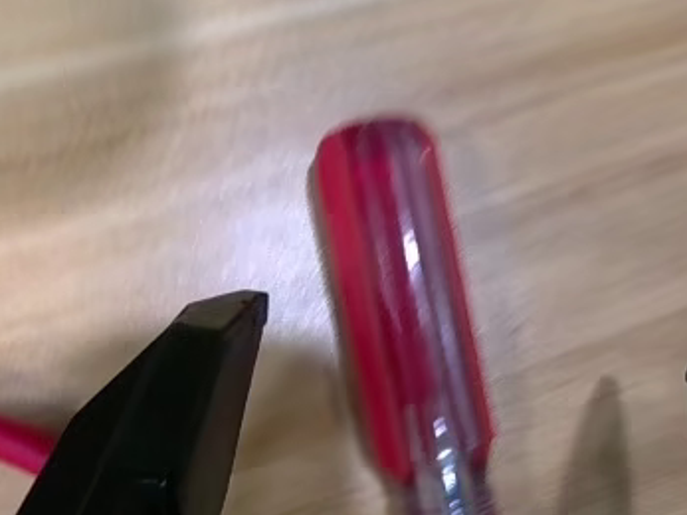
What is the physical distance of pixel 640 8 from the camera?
155mm

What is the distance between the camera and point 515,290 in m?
0.144

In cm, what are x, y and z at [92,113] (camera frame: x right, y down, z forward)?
(-4.5, -2.5, 15.0)

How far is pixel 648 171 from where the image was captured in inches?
5.86

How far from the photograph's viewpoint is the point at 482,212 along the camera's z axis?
0.147 m

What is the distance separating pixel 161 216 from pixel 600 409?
0.287ft

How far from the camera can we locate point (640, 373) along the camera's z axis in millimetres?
141

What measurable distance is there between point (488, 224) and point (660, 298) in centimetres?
3.6

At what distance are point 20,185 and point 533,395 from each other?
0.325ft

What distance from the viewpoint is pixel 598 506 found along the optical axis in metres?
0.137

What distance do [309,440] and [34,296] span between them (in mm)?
54

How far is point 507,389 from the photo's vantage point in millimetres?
141

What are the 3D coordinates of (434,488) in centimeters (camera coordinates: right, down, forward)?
(1.5, 3.9, 12.7)

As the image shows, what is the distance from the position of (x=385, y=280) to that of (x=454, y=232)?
1.6 cm

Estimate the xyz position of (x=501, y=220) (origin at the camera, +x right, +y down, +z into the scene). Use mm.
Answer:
(30, -7, 147)

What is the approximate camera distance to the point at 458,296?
13.2cm

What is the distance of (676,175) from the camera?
149 millimetres
